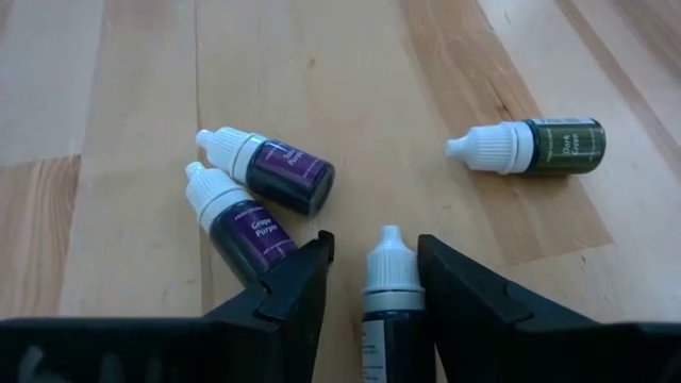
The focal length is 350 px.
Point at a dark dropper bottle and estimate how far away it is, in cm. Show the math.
Position in the image: (251, 240)
Edge pixels: (209, 233), (253, 199)
Size in the image = √((253 − 209)² + (233 − 199)²) = 56 px
Real size ≈ 1.7 cm
Depth = focal length × real size ÷ size in the image = 350 × 1.7 ÷ 56 = 10.6 cm
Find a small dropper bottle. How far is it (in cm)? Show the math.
Position in the image: (284, 175)
Edge pixels: (251, 190), (274, 139)
Size in the image = √((274 − 251)² + (190 − 139)²) = 56 px
Real size ≈ 1.9 cm
Depth = focal length × real size ÷ size in the image = 350 × 1.9 ÷ 56 = 11.9 cm
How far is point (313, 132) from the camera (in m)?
0.138
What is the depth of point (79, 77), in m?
0.148
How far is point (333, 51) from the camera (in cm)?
15.3
